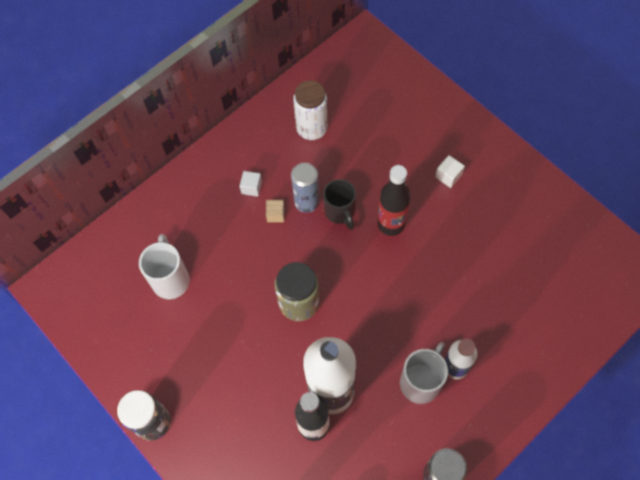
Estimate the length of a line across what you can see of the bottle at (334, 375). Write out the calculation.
True span ≈ 8.1 cm
Edge pixels: (306, 375), (354, 375)
Span in the image = 354 - 306 = 48 px
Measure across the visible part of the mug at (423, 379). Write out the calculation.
True span ≈ 9.9 cm
Edge pixels: (420, 350), (426, 402)
Span in the image = √((426 - 420)² + (402 - 350)²) = 52 px
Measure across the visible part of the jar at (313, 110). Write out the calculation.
True span ≈ 6.6 cm
Edge pixels: (295, 110), (326, 110)
Span in the image = 326 - 295 = 31 px
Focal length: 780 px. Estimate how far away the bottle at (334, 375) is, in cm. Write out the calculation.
Depth = focal length × true span / span in the image = 780 × 8.1 / 48 = 131.6 cm
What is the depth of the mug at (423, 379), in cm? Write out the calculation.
Depth = focal length × true span / span in the image = 780 × 9.9 / 52 = 148.5 cm
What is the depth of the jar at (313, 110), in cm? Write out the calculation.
Depth = focal length × true span / span in the image = 780 × 6.6 / 31 = 166.1 cm
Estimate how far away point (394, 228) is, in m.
1.63
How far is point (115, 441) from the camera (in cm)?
228.0
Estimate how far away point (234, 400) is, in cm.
153.6
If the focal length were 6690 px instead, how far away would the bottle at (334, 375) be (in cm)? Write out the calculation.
Depth = focal length × true span / span in the image = 6690 × 8.1 / 48 = 1128.9 cm
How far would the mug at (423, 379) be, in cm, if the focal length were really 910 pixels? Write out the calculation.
Depth = focal length × true span / span in the image = 910 × 9.9 / 52 = 173.2 cm
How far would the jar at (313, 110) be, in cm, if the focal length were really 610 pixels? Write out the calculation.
Depth = focal length × true span / span in the image = 610 × 6.6 / 31 = 129.9 cm
